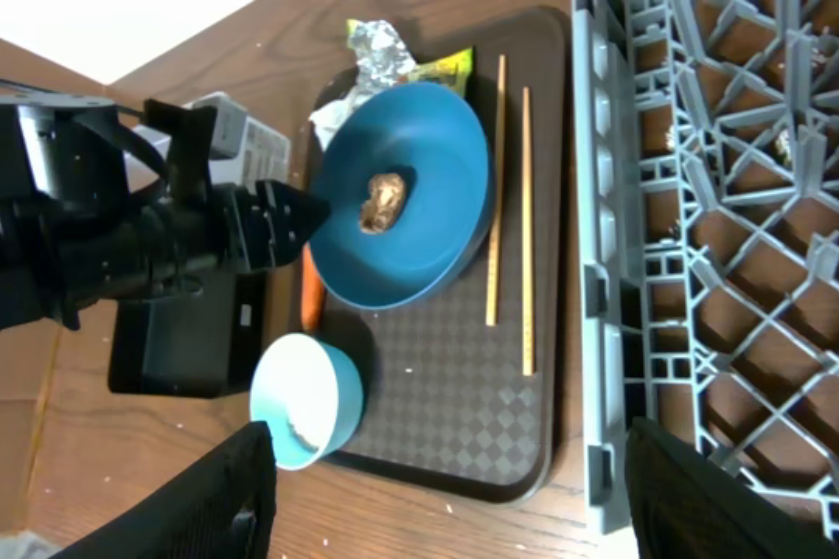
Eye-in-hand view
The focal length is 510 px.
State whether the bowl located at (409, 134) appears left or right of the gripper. left
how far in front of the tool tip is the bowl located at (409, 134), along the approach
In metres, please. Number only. 0.419
